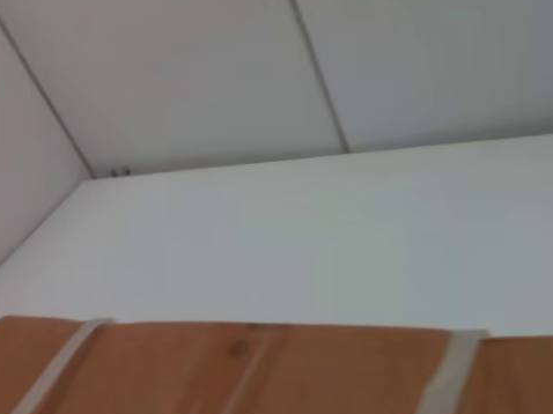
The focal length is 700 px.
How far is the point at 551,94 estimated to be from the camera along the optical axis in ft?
1.82

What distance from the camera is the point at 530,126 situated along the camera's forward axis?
0.58 metres

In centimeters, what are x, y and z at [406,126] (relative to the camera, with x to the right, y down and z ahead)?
(11.6, -7.1, 63.2)

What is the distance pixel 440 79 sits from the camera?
0.59 meters

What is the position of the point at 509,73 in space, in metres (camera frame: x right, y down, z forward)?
(0.181, -0.104, 0.559)

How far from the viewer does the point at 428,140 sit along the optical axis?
630 millimetres

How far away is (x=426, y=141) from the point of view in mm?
632

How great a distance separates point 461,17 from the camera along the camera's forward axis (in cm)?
54.7

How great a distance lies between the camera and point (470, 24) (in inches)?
21.54

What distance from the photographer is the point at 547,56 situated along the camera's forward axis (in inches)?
21.18

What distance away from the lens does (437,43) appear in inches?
22.40

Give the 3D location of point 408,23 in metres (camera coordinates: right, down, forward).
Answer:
(0.105, -0.145, 0.568)
